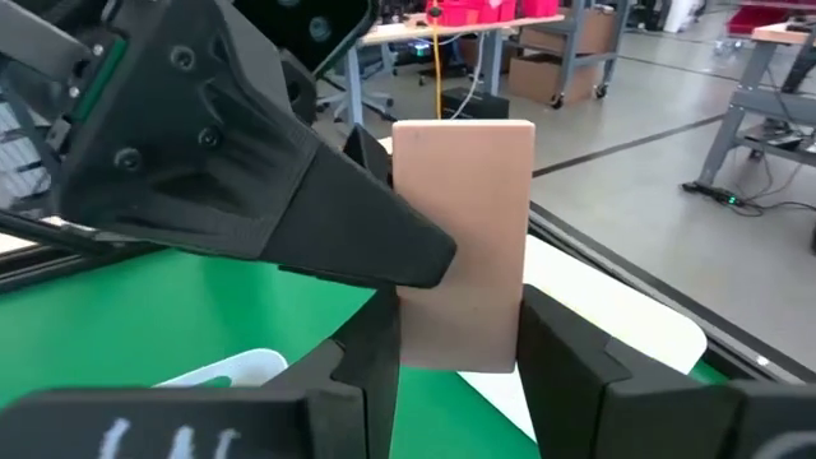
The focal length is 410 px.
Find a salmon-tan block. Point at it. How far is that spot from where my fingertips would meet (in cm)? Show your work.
Where the fingertips would meet: pixel (450, 302), depth ≈ 10.9 cm
Salmon-tan block: pixel (462, 242), depth ≈ 9.0 cm
Forward = object depth - fingertip depth = 9.0 - 10.9 = -1.9 cm
Right of the fingertips ≈ 0.1 cm
Down from the fingertips ≈ -1.6 cm
Distance = √(forward² + right² + down²) = √((-1.9)² + 0.1² + (-1.6)²) = 2.5 cm
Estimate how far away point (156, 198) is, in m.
0.082
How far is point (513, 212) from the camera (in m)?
0.087
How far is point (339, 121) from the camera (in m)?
3.078
